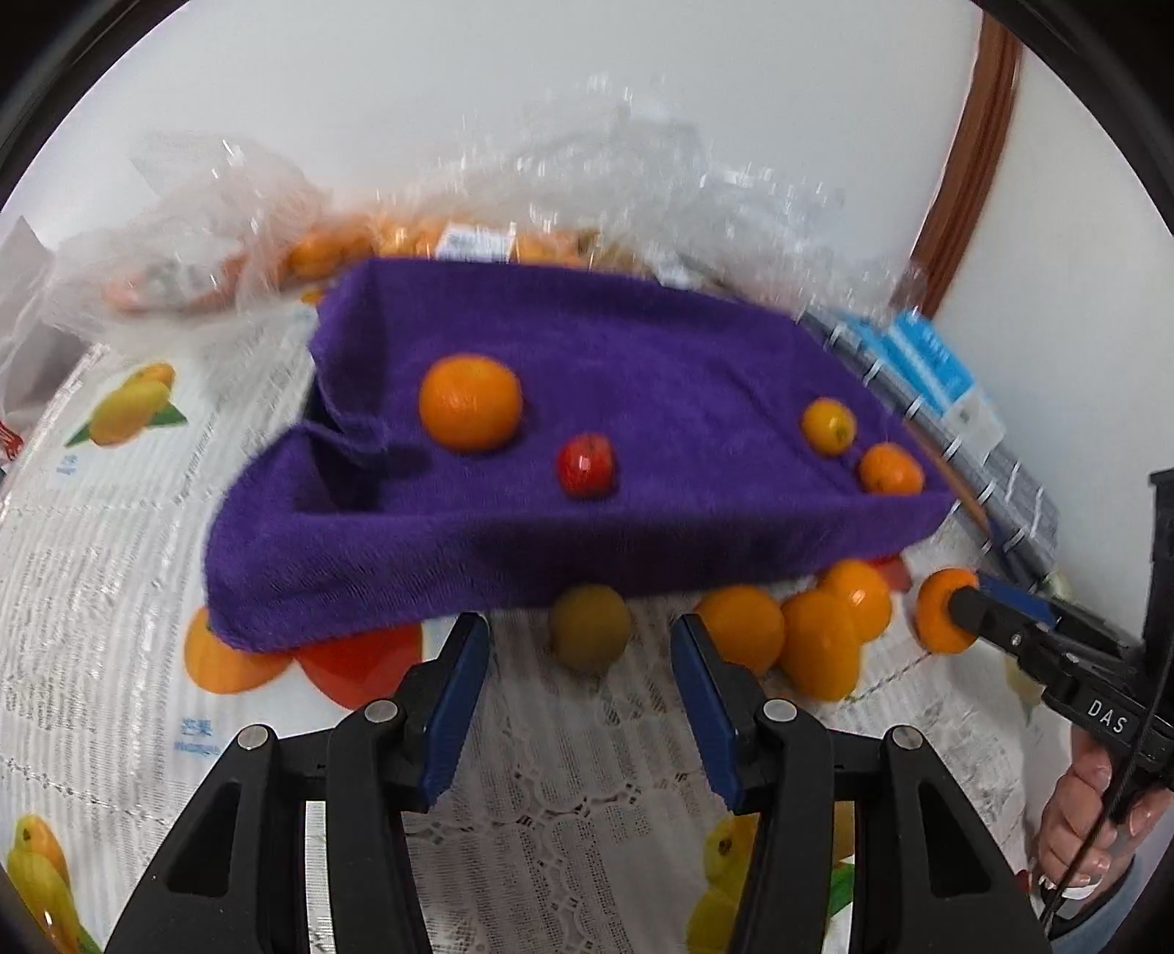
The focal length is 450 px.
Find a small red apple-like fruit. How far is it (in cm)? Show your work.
Pixel: (585, 468)
Edge pixels: (556, 465), (615, 465)
Size in pixels = 615 - 556 = 59 px
True size: about 2.2 cm
Depth = focal length * true size / size in pixels = 450 * 2.2 / 59 = 16.8 cm
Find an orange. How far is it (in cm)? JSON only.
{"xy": [470, 398], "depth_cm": 15.6}
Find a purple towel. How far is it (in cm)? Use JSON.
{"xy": [356, 525], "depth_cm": 10.2}
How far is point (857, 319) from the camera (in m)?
0.367
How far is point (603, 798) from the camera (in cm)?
10.5
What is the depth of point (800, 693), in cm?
13.8
